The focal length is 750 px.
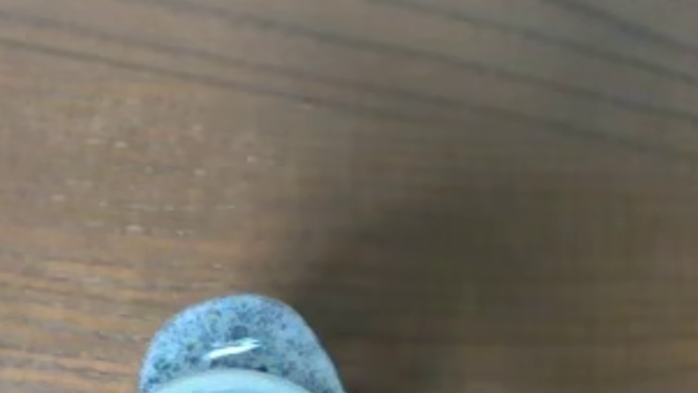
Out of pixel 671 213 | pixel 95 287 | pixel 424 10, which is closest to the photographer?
pixel 95 287

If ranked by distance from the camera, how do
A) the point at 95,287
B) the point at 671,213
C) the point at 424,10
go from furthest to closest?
the point at 424,10, the point at 671,213, the point at 95,287

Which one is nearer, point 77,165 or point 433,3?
point 77,165

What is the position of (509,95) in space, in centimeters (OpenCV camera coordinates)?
(5.9, -3.7, 28.1)

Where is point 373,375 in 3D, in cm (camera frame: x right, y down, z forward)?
(0.8, 5.9, 24.5)

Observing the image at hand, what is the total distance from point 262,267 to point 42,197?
81mm

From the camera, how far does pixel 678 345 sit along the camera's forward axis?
0.254m

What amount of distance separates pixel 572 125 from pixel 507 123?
0.024 m

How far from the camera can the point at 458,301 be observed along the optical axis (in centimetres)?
25.4

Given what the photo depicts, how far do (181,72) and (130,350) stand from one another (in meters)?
0.102

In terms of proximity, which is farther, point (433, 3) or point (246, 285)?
point (433, 3)

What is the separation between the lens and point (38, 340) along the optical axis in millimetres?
241

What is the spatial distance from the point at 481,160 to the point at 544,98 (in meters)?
0.035

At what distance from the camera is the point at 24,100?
0.269 metres

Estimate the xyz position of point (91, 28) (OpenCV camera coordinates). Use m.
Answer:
(-0.098, -0.063, 0.280)

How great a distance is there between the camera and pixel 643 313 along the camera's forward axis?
0.257 meters

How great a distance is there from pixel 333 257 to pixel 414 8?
0.341ft

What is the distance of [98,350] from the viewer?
242 mm

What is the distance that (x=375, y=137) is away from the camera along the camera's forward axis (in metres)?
0.272

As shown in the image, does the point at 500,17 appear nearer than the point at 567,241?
No

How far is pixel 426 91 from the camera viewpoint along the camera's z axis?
280 millimetres

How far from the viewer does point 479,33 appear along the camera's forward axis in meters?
0.289
